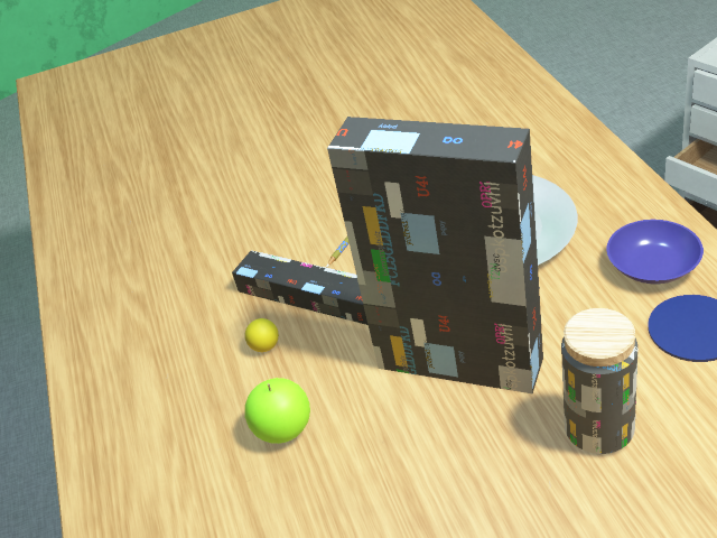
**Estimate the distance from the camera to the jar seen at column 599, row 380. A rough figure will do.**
0.85 metres

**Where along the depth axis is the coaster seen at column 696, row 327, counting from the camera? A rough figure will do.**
1.03 metres

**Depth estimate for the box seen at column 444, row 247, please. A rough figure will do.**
0.90 metres

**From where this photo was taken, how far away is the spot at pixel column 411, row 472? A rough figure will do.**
0.96 metres

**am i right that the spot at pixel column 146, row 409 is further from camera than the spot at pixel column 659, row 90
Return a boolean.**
False

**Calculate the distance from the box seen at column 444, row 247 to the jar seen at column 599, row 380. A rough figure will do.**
0.19 metres

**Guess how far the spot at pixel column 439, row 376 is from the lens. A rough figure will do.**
1.04 metres

